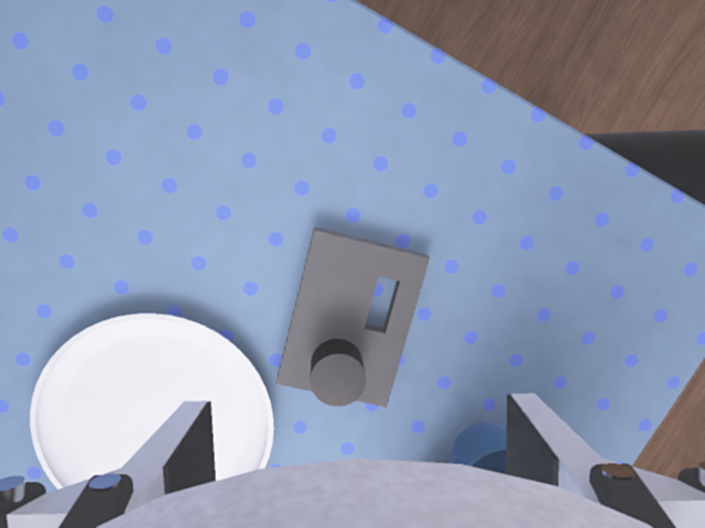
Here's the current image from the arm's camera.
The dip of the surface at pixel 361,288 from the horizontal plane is 0°.
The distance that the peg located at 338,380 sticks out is 2.5cm.
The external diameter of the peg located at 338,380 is 3.1cm.
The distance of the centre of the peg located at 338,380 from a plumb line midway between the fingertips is 6.1cm.
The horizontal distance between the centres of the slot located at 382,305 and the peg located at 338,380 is 4.4cm.
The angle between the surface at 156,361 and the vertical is 90°.
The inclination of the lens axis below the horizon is 78°.
